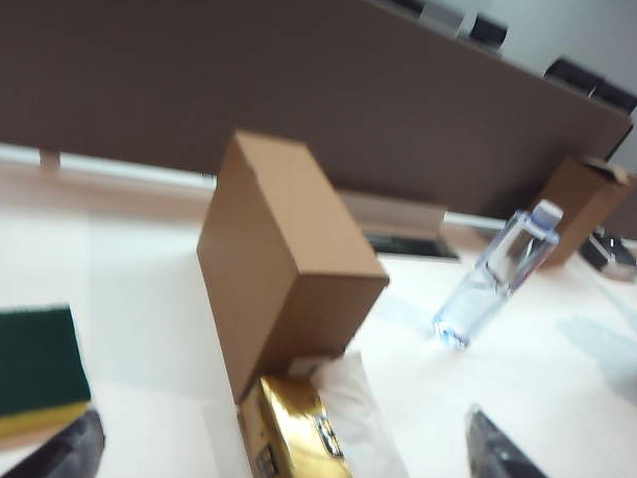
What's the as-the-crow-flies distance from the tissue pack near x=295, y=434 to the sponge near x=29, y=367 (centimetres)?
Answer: 21.1 centimeters
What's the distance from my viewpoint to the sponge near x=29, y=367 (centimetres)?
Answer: 36.9 centimeters
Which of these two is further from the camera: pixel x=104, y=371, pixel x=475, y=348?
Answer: pixel x=475, y=348
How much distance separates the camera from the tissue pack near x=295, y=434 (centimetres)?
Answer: 37.9 centimeters
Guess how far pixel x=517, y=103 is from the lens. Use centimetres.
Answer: 84.3 centimeters
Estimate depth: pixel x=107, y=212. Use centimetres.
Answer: 60.1 centimeters
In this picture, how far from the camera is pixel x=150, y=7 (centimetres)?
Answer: 53.7 centimeters
